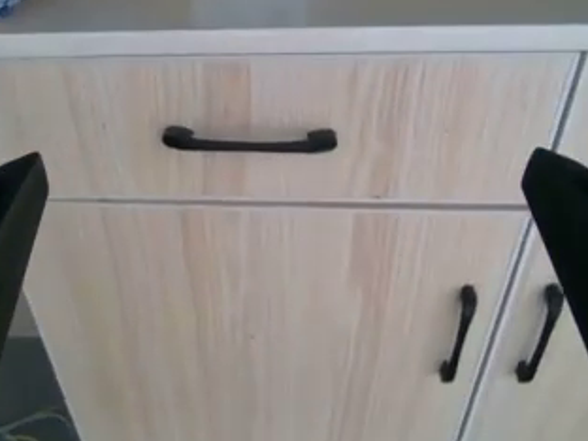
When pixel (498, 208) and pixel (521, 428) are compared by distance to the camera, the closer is pixel (498, 208).
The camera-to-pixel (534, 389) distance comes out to 669 millimeters.
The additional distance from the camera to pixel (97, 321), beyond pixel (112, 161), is 109 millimeters.
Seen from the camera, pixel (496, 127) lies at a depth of 449 millimeters.
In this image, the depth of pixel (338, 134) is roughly 448 millimeters.
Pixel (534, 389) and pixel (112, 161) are 489 millimeters apart.
